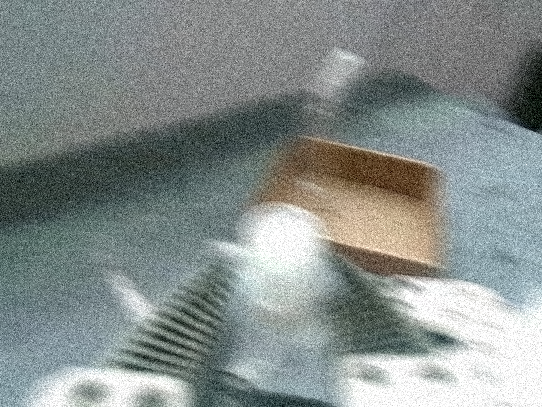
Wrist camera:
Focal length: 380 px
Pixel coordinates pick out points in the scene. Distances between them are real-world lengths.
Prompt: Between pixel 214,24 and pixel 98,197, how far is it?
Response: Approximately 24.7 centimetres.

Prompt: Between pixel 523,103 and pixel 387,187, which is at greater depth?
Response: Pixel 523,103.

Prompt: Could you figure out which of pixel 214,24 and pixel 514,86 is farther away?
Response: Pixel 514,86.

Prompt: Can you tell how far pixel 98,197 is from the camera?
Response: Approximately 38.2 centimetres.

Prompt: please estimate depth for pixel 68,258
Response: Approximately 32.2 centimetres.

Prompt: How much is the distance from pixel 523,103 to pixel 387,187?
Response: Approximately 86.0 centimetres.

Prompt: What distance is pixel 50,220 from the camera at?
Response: Approximately 35.4 centimetres.

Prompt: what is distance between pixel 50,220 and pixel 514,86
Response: Approximately 113.0 centimetres.

